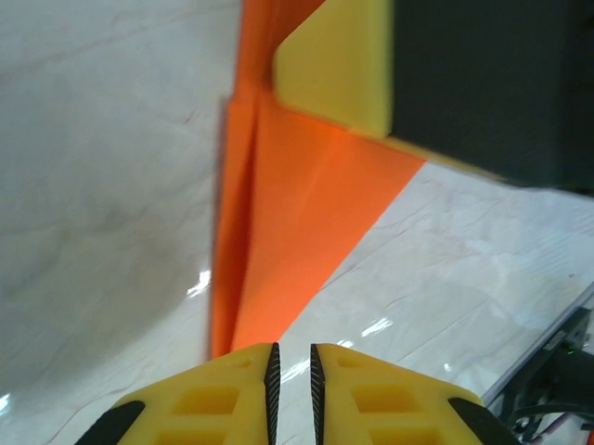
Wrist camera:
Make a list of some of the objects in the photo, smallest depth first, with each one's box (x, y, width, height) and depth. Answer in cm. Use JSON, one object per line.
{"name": "yellow and black object", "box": [274, 0, 320, 194], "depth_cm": 6.7}
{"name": "orange cloth", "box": [212, 0, 211, 357], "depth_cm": 12.2}

